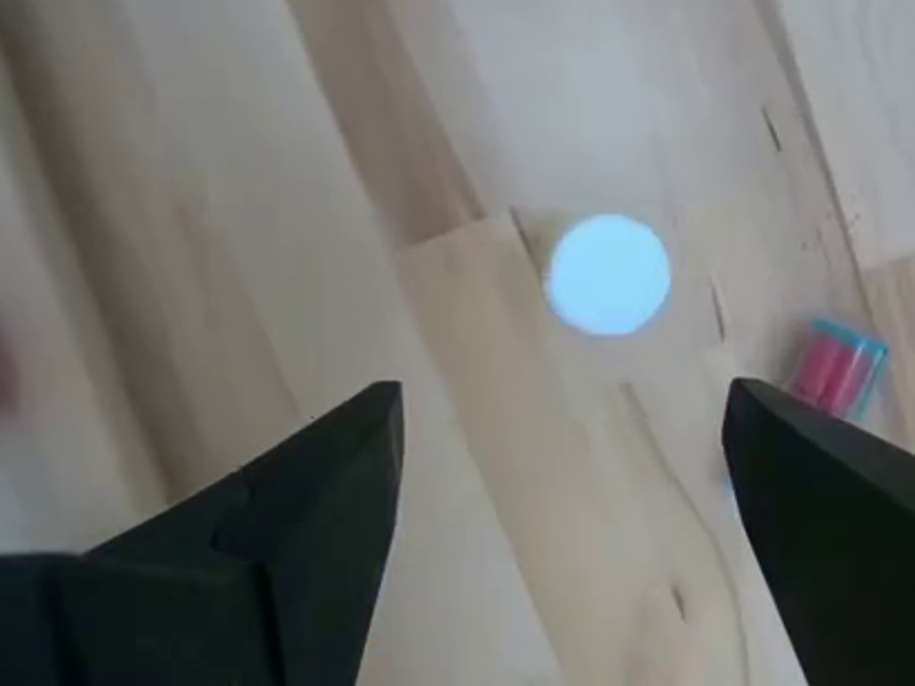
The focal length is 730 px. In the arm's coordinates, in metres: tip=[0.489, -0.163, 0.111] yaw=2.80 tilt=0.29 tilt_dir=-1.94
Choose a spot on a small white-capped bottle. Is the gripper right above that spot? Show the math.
Small white-capped bottle: at (611, 275)
Spot straight below the gripper: (532, 324)
Error right in the image ≈ 0.014 m
Error up in the image ≈ 0.018 m
Image right, in the arm's axes = (cos(yaw), sin(yaw)) = (cos(2.80), sin(2.80)) = (-0.942, 0.335)
Image up, in the arm's axes = (-sin(yaw), cos(yaw)) = (-0.335, -0.942)
Move = error right × image right + error up × image up = 0.014 × (-0.942, 0.335) + 0.018 × (-0.335, -0.942) = (-0.019, -0.012) m
New position = tip + move = (0.489, -0.163) + (-0.019, -0.012) = (0.470, -0.175) m
Distance to move = √((-0.019)² + (-0.012)²) = 0.022 m
Lined up (within 0.02 m)? 0.022 ≥ 0.02, so no
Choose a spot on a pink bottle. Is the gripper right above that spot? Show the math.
Pink bottle: at (840, 366)
Spot straight below the gripper: (532, 324)
Error right in the image ≈ 0.091 m
Error up in the image ≈ -0.011 m
Image right, in the arm's axes = (cos(yaw), sin(yaw)) = (cos(2.80), sin(2.80)) = (-0.942, 0.335)
Image up, in the arm's axes = (-sin(yaw), cos(yaw)) = (-0.335, -0.942)
Move = error right × image right + error up × image up = 0.091 × (-0.942, 0.335) + (-0.011) × (-0.335, -0.942) = (-0.082, 0.041) m
New position = tip + move = (0.489, -0.163) + (-0.082, 0.041) = (0.407, -0.122) m
Distance to move = √((-0.082)² + 0.041²) = 0.092 m
Lined up (within 0.02 m)? 0.092 ≥ 0.02, so no
